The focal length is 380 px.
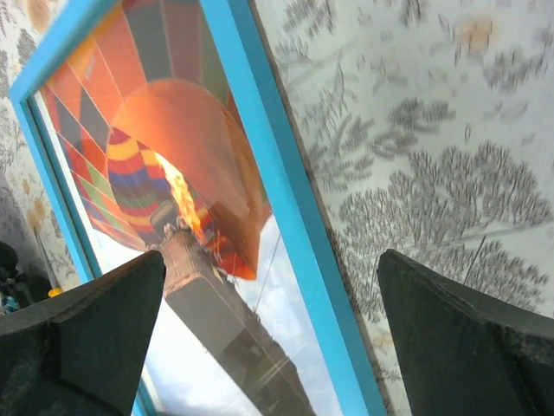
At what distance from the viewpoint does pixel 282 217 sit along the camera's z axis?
23.5cm

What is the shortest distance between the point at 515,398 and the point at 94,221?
432mm

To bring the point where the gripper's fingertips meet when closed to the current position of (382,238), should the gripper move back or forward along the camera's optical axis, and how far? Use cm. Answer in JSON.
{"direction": "forward", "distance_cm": 7.7}

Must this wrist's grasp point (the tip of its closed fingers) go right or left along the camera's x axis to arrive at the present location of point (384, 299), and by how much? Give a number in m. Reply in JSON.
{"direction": "right", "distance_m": 0.043}

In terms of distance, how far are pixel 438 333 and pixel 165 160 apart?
0.273 m

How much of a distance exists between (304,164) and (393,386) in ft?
0.522

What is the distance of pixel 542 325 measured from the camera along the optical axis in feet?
0.246

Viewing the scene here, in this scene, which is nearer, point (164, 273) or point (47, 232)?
point (164, 273)

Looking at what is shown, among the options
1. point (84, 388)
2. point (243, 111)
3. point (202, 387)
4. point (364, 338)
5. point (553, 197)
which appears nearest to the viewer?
point (84, 388)

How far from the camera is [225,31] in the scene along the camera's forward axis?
0.225 metres

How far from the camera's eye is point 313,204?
0.239 metres

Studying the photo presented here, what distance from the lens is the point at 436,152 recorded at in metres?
0.196

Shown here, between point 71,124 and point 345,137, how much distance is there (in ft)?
1.027

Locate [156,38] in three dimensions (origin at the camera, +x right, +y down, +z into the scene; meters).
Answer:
(-0.094, -0.131, 0.289)

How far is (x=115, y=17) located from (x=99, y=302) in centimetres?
29.4

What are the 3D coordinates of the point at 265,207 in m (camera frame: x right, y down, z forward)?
(-0.009, 0.000, 0.271)

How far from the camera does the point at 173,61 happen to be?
0.934 feet

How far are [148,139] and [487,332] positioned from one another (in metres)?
0.308

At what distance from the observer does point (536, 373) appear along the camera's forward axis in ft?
0.198

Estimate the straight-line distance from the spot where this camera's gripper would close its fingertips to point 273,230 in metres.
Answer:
0.123

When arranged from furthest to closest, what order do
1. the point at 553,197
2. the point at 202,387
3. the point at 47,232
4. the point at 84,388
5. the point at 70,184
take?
1. the point at 47,232
2. the point at 70,184
3. the point at 202,387
4. the point at 553,197
5. the point at 84,388

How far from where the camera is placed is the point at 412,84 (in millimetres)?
194

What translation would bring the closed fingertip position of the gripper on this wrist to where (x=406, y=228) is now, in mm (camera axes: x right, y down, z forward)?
(77, -8, 66)

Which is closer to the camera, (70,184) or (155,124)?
(155,124)

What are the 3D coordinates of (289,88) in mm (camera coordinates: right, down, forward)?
(8, -75, 235)

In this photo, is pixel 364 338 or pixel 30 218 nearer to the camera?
pixel 364 338

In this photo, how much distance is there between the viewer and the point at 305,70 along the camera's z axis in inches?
8.89
